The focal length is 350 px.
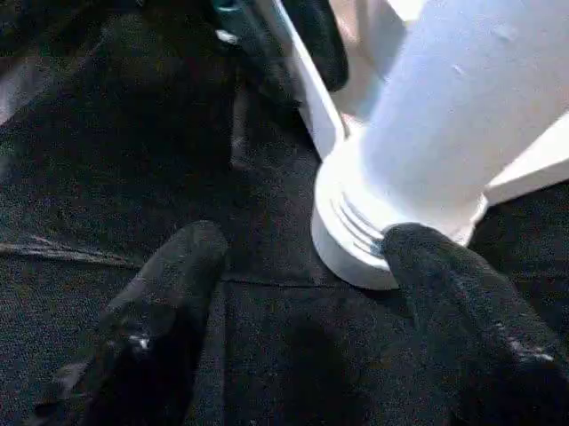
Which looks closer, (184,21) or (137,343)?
(137,343)

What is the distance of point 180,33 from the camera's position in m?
0.199

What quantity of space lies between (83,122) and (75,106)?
0.013m

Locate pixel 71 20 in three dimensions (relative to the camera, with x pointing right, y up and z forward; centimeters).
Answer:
(-12.6, 11.5, 20.5)

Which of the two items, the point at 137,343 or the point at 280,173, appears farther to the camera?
the point at 280,173

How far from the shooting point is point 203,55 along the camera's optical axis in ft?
0.631

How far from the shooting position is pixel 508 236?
0.166 m

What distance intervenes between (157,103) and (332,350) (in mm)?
141

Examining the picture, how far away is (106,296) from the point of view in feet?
0.425

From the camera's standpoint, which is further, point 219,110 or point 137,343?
point 219,110

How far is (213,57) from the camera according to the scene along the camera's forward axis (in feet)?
0.630

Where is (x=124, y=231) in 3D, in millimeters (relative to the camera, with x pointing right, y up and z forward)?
(-65, -7, 142)

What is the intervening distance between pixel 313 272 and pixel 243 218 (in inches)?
1.47

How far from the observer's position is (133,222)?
144mm

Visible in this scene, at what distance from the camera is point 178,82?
182mm

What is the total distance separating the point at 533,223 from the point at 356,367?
11.6 cm

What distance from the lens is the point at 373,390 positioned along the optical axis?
0.127 meters
